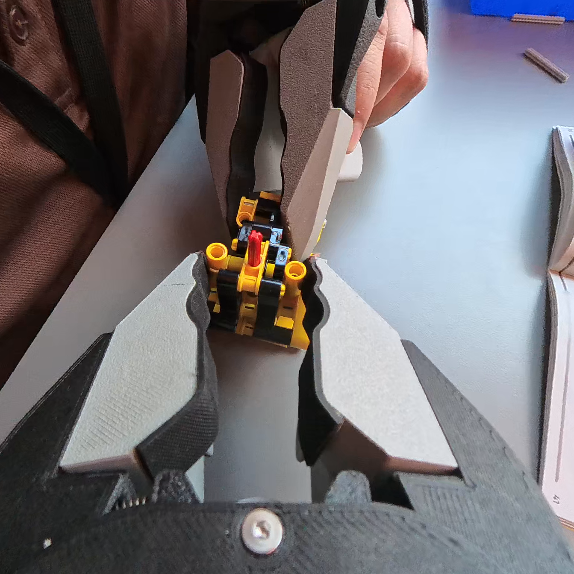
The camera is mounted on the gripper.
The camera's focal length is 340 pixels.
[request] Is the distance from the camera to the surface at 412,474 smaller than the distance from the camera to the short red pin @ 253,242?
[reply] yep
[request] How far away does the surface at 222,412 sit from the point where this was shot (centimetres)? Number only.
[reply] 15.6
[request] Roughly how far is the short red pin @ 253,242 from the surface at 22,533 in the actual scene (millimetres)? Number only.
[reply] 99
